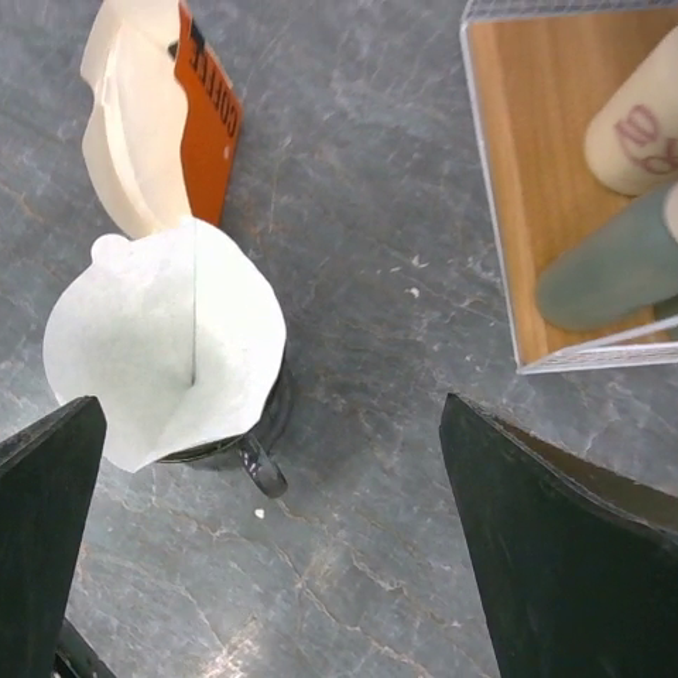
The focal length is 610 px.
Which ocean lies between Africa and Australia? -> The Indian Ocean lies between Africa and Australia.
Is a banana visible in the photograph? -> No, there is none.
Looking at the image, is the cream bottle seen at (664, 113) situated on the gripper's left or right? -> Right.
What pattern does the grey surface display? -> Marble-like veining
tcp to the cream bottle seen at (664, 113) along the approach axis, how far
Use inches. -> 10.7 in.
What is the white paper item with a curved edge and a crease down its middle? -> A coffee filter
